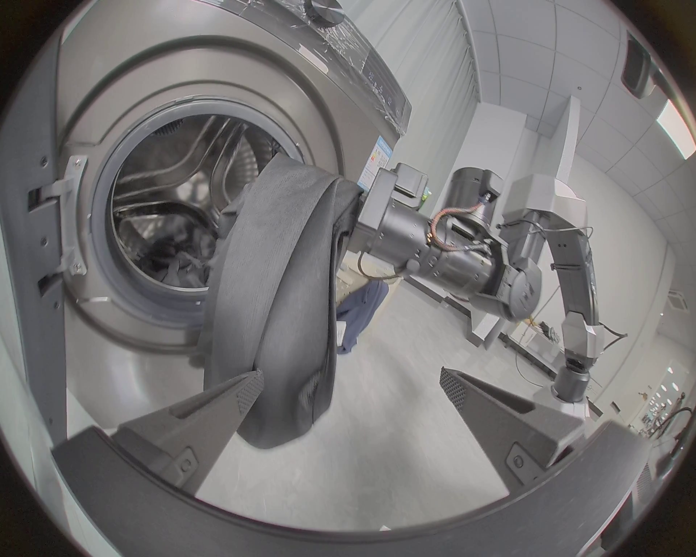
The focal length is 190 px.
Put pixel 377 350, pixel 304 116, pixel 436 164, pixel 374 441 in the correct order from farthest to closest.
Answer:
pixel 436 164 > pixel 377 350 > pixel 374 441 > pixel 304 116

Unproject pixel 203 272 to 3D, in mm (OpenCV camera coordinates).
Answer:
(-342, -13, 381)

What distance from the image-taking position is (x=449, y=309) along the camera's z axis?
7.513 feet

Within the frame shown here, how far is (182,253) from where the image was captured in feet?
1.339

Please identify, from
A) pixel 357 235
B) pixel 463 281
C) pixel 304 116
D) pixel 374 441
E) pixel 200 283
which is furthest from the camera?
pixel 374 441

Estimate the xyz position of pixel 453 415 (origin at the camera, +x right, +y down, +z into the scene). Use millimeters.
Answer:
(471, 610, 655)

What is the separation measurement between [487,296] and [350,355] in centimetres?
72.6

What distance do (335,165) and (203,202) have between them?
14.06 inches

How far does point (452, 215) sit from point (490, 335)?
196.7 centimetres

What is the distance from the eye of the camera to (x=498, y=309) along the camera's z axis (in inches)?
6.19

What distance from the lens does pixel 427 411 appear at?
641 millimetres

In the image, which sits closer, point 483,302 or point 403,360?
point 483,302

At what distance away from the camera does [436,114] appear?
122.9 centimetres

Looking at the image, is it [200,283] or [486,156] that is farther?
[486,156]

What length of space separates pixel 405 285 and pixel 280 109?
244.6 cm

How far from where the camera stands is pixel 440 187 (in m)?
2.082

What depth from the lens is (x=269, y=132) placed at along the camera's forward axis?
0.622 ft

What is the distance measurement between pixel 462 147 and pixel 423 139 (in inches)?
50.52

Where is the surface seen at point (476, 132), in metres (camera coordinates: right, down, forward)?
(1.759, -1.994, 1.839)

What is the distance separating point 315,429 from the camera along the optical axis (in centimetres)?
43.5

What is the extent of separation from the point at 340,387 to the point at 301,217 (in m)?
0.652

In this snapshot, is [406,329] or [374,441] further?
[406,329]

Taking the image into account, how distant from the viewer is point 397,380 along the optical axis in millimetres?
756
